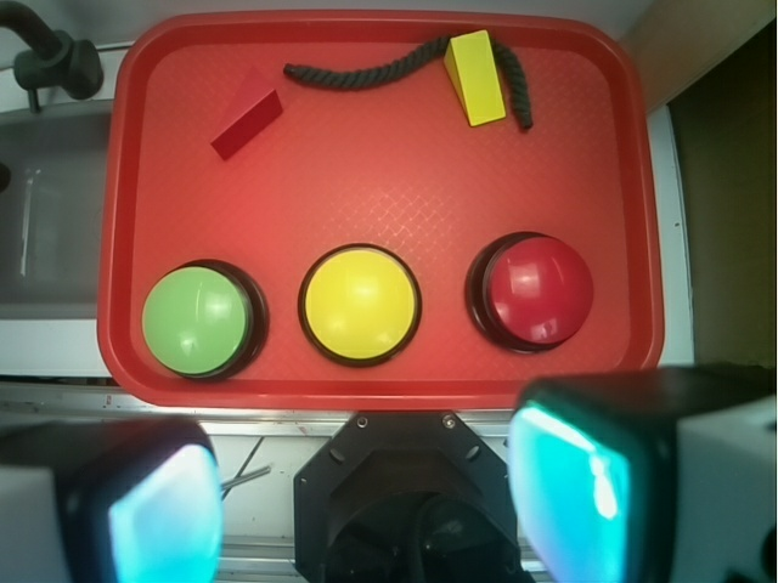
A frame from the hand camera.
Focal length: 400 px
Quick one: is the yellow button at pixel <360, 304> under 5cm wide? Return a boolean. false
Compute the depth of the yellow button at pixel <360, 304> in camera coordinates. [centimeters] That's 26.2cm.
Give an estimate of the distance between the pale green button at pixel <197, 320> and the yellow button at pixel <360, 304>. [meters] Straight line: 0.107m.
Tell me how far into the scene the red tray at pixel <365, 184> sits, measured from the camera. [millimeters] It's roughly 302mm from the lens.
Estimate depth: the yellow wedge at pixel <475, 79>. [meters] Looks like 0.293m.
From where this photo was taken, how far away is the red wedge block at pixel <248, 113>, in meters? 0.278m.
